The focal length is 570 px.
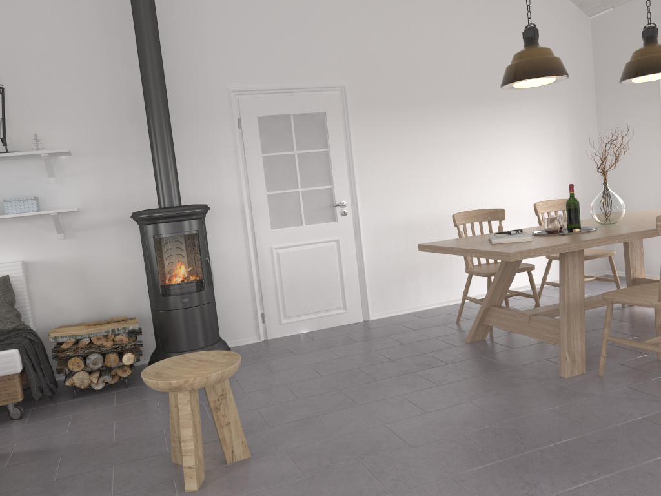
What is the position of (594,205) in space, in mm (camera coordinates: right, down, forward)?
(1760, -281, 3811)

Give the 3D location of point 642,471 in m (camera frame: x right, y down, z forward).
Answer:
(1.17, 0.84, 2.15)

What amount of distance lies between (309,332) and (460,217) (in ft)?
5.21

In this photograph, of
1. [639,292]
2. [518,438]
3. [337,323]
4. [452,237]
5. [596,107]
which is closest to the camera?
[518,438]

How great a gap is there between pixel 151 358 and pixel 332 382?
141cm

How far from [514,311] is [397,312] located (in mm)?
1560

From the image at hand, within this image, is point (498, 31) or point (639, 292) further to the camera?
point (498, 31)

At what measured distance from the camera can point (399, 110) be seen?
512 cm

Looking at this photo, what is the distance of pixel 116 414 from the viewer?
11.1ft

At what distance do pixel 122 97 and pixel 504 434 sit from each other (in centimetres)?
353

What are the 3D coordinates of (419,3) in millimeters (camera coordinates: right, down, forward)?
(802, -2192, 5135)

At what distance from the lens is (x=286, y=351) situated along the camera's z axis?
439 centimetres

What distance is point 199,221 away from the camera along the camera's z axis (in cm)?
405

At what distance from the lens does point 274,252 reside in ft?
15.7

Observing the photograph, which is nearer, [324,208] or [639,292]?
[639,292]

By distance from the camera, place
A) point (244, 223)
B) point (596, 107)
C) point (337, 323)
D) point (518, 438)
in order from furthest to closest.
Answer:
1. point (596, 107)
2. point (337, 323)
3. point (244, 223)
4. point (518, 438)

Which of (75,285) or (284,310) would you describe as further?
(284,310)

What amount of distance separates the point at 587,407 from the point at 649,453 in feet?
1.63

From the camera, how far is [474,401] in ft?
9.83

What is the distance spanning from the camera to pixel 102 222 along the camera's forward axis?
432 cm

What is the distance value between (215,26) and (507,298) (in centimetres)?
313

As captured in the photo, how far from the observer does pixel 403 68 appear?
201 inches

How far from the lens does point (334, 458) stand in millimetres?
2519
